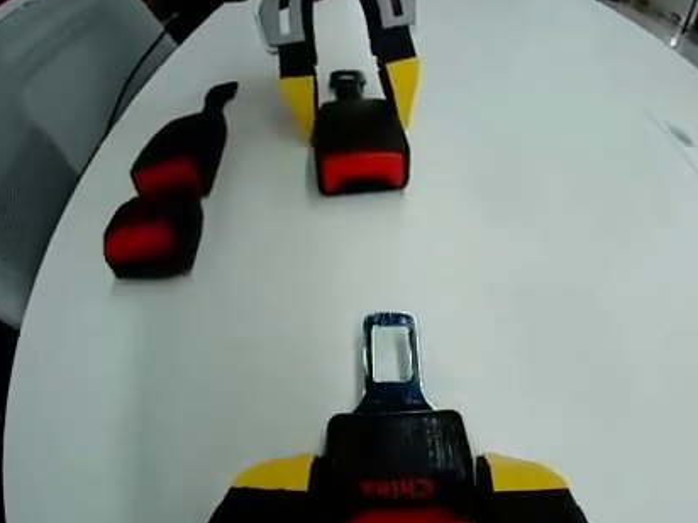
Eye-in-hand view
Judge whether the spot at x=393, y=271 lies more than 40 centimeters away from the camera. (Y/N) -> N
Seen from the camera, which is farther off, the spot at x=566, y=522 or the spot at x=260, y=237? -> the spot at x=260, y=237
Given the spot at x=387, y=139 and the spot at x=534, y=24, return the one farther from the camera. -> the spot at x=534, y=24
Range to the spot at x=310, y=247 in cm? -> 19.0 centimeters
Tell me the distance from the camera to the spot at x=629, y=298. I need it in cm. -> 16.6 centimeters
